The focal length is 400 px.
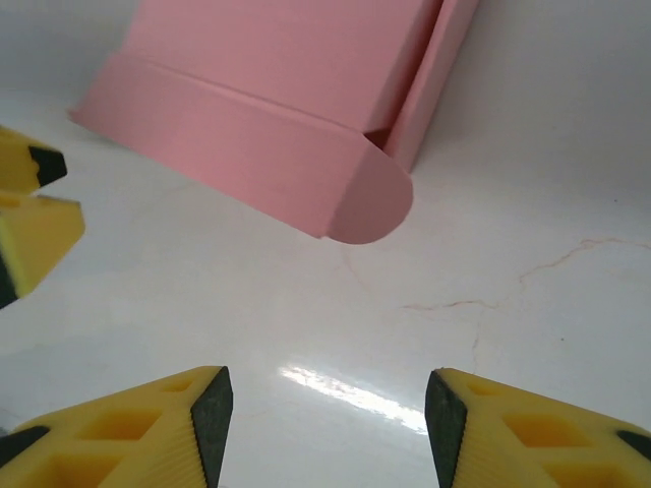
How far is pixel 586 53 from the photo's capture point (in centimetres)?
15.9

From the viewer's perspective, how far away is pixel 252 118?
0.512 feet

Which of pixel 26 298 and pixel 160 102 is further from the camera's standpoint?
pixel 26 298

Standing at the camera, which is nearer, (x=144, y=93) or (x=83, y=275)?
(x=144, y=93)

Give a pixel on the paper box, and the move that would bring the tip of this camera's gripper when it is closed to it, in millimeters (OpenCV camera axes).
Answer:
(275, 113), offset (-20, -84, 59)

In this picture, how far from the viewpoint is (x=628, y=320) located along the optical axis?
0.157 m

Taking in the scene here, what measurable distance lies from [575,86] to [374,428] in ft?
0.600

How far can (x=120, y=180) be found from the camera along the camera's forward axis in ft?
0.932

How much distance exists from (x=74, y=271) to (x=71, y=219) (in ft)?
0.565

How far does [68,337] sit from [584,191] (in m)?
0.364

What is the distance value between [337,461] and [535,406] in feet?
0.570

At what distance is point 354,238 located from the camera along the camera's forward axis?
14.6cm

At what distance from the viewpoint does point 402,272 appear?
197mm

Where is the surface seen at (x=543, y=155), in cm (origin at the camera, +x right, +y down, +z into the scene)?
(9.3, -3.8, 16.8)

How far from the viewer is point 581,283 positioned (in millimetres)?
164

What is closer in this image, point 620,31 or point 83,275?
point 620,31

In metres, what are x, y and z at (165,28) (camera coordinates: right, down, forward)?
(-0.074, -0.100, 0.185)

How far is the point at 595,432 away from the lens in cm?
6.3
